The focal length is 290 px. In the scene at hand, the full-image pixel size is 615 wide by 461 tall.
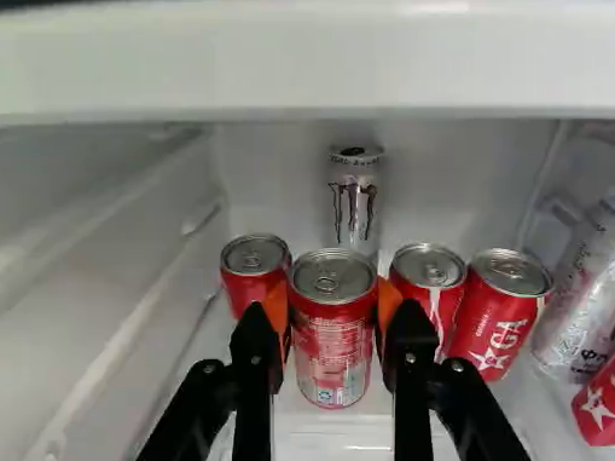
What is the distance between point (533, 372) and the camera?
0.768 feet

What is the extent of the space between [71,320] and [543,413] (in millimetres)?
340

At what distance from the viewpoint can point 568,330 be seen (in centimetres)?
20.1

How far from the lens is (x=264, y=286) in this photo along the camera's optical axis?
0.680ft

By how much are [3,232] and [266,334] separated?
0.405 feet

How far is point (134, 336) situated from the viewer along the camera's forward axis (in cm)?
21.2

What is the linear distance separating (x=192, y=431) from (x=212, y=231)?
0.251m

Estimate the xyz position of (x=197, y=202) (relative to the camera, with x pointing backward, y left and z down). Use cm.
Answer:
(-30.3, 11.1, -2.8)

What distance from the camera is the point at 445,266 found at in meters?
0.210

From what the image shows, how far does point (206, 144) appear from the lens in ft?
1.043

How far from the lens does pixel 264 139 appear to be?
0.327 meters

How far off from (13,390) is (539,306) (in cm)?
29.8

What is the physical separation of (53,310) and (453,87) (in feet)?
0.661

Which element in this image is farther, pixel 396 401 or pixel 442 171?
pixel 442 171

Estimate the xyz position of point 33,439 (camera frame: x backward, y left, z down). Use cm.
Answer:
(-14.3, 13.5, 10.3)

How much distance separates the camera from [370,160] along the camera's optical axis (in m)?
0.269

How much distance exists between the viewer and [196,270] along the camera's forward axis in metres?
0.301

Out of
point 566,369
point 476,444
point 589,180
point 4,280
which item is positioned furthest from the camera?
point 589,180

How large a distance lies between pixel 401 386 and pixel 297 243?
28.1cm

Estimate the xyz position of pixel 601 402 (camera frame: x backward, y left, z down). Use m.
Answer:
(-0.171, -0.200, 0.117)

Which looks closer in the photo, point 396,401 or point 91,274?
point 396,401

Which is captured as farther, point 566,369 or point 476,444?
point 566,369

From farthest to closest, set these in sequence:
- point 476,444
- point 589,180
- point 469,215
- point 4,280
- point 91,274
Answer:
point 469,215, point 589,180, point 91,274, point 4,280, point 476,444
